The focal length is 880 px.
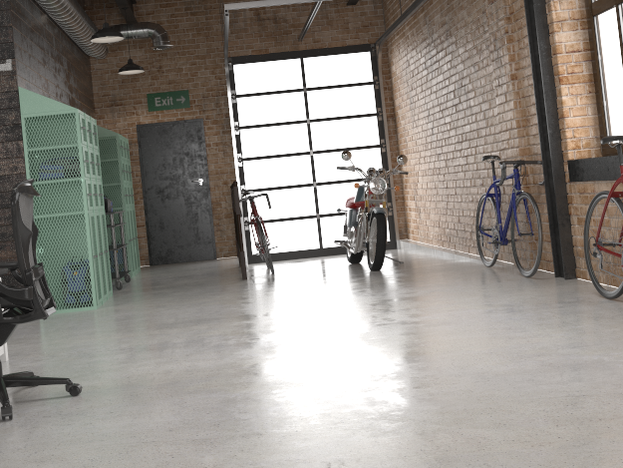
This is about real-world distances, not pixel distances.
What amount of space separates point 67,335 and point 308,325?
1868 mm

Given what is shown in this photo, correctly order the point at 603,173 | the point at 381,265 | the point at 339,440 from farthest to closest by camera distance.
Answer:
the point at 381,265 → the point at 603,173 → the point at 339,440

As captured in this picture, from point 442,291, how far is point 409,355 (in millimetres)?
2449

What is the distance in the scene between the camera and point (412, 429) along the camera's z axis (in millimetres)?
3286

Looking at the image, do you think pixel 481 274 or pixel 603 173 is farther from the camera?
pixel 481 274

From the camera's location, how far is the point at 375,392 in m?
3.90

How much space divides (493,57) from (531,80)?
2.70 feet

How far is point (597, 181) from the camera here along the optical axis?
6.45 metres

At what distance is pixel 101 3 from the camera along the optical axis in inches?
502

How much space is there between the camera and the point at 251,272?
11.1 meters

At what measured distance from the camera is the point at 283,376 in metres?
4.38

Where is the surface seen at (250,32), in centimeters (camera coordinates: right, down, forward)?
(-90, -301, 1300)

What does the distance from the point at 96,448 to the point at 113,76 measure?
10189mm

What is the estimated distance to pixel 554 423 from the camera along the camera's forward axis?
10.6ft

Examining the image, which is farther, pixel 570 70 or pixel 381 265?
pixel 381 265

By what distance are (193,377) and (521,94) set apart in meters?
4.45

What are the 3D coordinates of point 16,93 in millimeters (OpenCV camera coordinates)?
(-2695, -1279, 7826)

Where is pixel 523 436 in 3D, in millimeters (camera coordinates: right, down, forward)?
(708, 675, 3095)

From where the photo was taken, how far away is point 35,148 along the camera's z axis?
7.87 meters

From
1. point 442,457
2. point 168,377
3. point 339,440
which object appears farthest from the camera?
point 168,377

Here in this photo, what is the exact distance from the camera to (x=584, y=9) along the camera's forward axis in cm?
688

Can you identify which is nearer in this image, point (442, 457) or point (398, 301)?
point (442, 457)

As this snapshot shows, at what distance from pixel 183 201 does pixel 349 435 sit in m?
9.96
